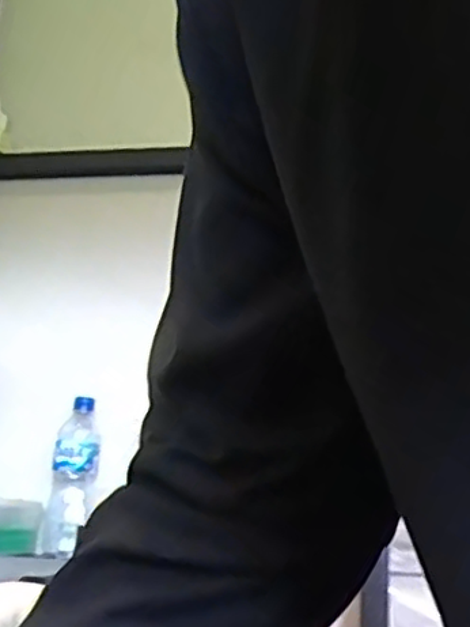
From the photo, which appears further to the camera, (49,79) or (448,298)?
(49,79)

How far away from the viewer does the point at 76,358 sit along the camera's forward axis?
1.44 meters

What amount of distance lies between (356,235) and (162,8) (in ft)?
5.22

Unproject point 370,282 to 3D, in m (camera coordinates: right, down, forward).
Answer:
(0.038, -0.009, 0.213)

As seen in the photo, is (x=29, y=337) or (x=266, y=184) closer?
(x=266, y=184)

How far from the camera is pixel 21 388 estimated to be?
1.33 m

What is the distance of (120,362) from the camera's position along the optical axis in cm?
150.2

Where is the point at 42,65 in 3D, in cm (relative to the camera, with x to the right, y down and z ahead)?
(-36.5, -47.2, 147.5)

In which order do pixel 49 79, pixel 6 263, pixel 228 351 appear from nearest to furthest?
pixel 228 351, pixel 6 263, pixel 49 79

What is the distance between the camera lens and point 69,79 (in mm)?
1508

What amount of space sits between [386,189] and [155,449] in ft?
0.57

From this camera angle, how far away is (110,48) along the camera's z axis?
5.140ft

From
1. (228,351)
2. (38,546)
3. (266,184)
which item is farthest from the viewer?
(38,546)

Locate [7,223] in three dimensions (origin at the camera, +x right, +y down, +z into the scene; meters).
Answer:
(-0.394, -0.158, 1.367)

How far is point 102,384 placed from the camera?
4.772ft

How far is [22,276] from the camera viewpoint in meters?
1.36

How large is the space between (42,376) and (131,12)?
785mm

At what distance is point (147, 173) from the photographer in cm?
158.6

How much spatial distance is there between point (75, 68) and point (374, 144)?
1.42 m

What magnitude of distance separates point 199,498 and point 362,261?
147 mm

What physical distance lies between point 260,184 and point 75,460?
0.98 metres

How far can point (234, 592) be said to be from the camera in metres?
0.30
